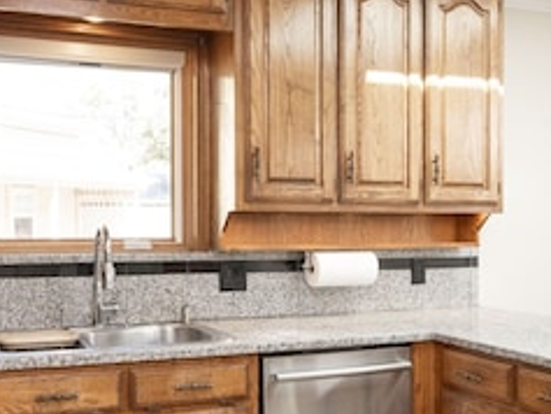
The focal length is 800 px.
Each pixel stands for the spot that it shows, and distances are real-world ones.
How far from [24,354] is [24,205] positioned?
0.85 m

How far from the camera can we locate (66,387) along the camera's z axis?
2371mm

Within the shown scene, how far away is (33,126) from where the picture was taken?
10.1ft

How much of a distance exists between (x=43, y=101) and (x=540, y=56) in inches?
94.0

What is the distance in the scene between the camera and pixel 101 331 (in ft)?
9.47

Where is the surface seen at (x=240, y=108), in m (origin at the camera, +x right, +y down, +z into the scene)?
(-0.13, -0.36, 3.07)

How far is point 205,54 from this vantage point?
3.31m

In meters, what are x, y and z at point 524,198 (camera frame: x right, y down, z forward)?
(1.20, -0.02, 4.02)

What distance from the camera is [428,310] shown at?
363 centimetres

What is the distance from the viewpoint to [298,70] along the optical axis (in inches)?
125

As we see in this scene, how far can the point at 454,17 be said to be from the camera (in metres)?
3.51

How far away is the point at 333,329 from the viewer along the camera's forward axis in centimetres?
296

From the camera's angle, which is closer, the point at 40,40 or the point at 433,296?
the point at 40,40

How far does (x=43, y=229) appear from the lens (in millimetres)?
3051

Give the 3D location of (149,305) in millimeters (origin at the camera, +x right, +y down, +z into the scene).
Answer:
(-494, 388, 3105)

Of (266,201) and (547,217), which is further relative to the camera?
(547,217)

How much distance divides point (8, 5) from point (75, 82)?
47 centimetres

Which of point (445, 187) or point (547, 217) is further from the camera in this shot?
point (547, 217)

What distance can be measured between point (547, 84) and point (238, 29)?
1.76 m

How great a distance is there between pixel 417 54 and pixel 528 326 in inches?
46.5

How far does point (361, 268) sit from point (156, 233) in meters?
0.85
